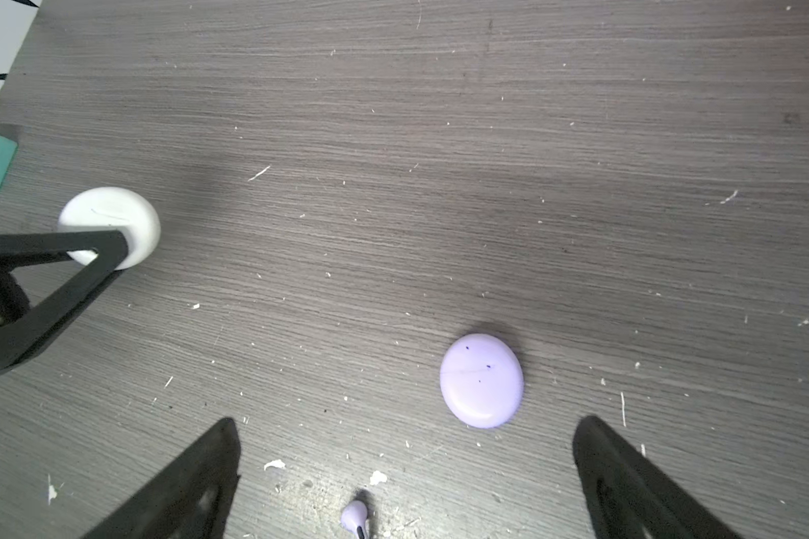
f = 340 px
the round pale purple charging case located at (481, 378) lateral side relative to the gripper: Right.
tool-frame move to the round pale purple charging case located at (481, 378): 0.043 m to the right / 0.069 m down / 0.081 m forward.
